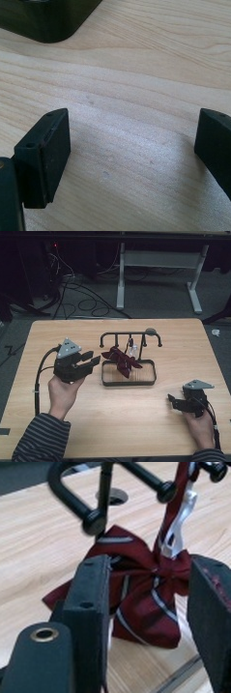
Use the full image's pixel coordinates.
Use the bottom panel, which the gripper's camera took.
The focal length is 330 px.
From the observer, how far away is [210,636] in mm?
86

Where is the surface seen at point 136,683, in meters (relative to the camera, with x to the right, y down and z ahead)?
(0.018, 0.091, 0.285)

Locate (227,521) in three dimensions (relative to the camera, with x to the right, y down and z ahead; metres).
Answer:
(0.162, -0.081, 0.472)

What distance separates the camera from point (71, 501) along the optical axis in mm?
151

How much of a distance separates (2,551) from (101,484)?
22.6 cm

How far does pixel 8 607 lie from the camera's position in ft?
1.110

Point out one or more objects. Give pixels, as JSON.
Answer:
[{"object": "bow tie", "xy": [138, 591]}]

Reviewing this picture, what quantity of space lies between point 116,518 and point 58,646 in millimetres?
403

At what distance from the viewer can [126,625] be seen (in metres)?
0.289

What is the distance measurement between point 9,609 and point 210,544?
0.871 feet

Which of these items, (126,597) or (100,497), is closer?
(100,497)

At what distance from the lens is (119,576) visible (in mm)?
250

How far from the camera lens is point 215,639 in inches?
3.28

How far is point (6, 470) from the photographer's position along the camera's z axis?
5.599ft

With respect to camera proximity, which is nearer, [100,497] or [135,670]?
[100,497]

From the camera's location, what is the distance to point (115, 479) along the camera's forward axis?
529 mm

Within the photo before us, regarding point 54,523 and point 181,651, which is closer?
point 181,651
